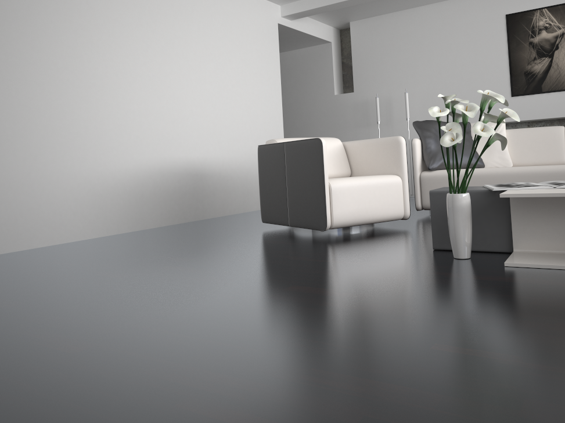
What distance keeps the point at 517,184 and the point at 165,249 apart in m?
2.07

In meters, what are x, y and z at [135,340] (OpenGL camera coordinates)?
(-0.43, -0.37, -1.56)

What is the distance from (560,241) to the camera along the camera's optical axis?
2393mm

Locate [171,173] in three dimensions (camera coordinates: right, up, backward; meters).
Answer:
(-1.02, 0.36, -4.72)

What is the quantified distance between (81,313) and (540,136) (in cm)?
392

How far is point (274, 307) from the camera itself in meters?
1.83

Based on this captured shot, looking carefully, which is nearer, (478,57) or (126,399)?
(126,399)

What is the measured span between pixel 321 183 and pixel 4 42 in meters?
2.37

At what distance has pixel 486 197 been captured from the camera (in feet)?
8.45

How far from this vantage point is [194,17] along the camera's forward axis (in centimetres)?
491

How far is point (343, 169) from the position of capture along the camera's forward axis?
161 inches

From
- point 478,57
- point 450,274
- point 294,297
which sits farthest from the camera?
point 478,57

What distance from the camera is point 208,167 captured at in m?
5.12

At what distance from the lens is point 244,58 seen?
5584mm

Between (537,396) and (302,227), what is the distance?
8.34 feet

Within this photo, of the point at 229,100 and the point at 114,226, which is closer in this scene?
the point at 114,226

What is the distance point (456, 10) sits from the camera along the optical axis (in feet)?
20.5

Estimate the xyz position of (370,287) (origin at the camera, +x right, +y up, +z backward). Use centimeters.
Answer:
(34, -29, -203)

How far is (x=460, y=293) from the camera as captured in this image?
6.13 ft

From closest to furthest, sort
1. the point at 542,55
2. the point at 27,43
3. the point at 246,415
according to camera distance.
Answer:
the point at 246,415
the point at 27,43
the point at 542,55

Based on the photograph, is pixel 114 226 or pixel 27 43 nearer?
pixel 27 43

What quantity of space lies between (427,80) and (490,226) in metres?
4.45

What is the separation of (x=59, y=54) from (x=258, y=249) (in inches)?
86.1
